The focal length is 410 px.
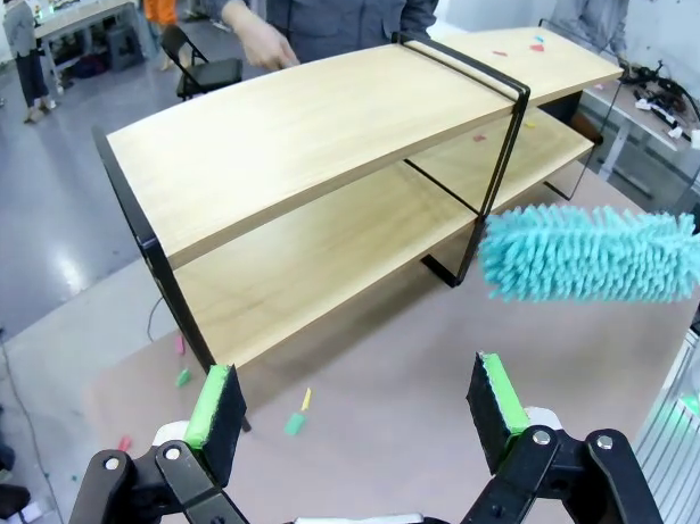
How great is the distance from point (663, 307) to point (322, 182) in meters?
0.755

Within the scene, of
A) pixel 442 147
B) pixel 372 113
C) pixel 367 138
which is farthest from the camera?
pixel 442 147

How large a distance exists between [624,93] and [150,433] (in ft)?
7.150

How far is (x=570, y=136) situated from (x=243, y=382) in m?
0.755

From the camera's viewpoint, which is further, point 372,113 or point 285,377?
point 285,377

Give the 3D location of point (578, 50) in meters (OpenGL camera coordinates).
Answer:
(0.424, 0.395, -0.617)

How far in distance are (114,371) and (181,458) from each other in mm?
564

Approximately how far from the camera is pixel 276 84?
41.0cm

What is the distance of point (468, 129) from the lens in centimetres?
38.7

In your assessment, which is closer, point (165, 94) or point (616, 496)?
point (616, 496)

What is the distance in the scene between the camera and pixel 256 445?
0.493 metres

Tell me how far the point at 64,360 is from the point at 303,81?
908 millimetres

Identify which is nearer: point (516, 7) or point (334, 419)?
point (334, 419)

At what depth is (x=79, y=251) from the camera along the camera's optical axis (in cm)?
173.7

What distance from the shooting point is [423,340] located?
1.991ft

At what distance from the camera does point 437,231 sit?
0.532 m

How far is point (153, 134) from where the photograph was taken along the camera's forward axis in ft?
1.139

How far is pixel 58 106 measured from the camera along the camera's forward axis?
271.7 cm

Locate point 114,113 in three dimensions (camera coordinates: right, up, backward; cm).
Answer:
(-175.2, 111.0, -259.6)

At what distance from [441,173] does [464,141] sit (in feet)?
0.376

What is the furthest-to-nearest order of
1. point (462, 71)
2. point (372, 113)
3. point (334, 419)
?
point (334, 419) → point (462, 71) → point (372, 113)

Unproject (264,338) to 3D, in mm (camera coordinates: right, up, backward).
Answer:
(-89, -79, -419)

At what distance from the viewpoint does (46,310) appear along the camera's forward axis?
1.509 meters
